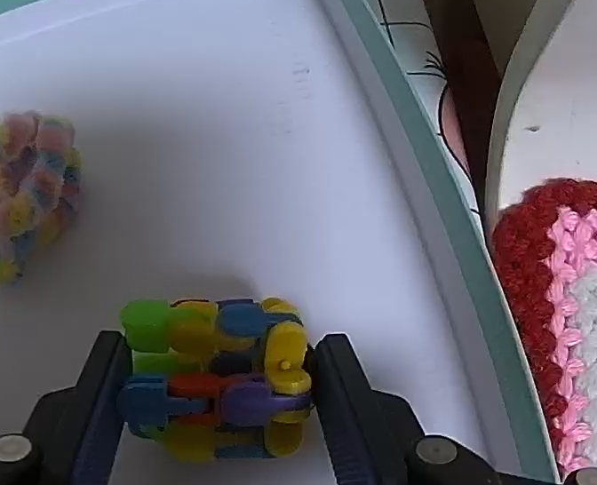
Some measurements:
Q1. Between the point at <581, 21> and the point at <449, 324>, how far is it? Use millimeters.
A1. 88 mm.

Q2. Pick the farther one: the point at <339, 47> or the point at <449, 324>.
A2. The point at <339, 47>.

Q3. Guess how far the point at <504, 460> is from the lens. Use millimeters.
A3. 124 mm.

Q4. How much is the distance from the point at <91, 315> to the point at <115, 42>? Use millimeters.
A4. 115 mm.

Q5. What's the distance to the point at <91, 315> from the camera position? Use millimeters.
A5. 152 mm.

